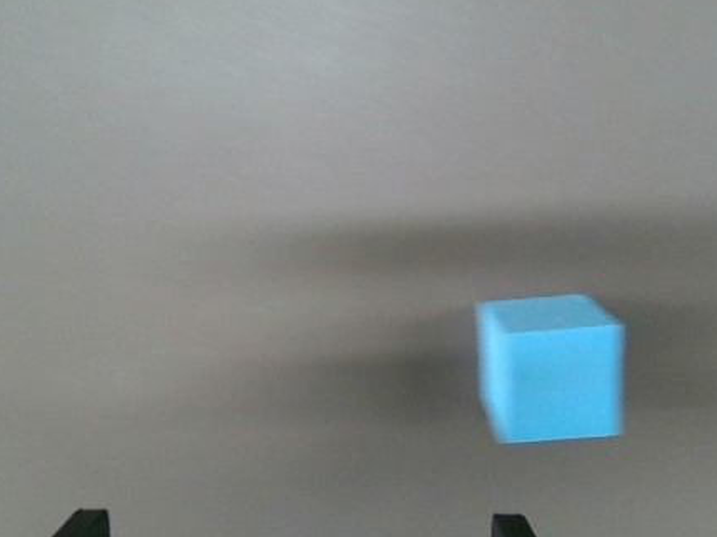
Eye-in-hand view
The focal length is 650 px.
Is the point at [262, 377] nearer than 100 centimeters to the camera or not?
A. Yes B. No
A. Yes
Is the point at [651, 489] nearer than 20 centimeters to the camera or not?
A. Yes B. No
B. No
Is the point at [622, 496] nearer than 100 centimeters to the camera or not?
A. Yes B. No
A. Yes
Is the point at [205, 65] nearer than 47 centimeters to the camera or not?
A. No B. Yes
B. Yes
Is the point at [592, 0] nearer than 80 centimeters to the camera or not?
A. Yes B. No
A. Yes
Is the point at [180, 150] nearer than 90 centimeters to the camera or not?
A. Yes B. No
A. Yes
